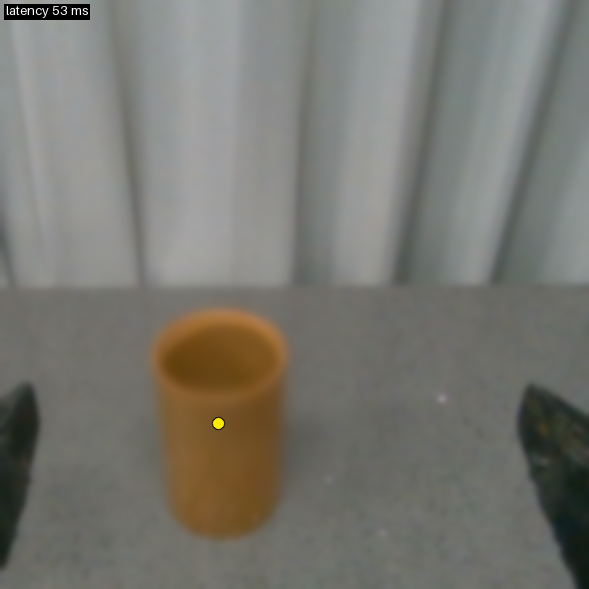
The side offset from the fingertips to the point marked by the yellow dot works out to 0.9 cm left.
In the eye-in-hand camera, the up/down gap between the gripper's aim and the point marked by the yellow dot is 17.0 cm down.
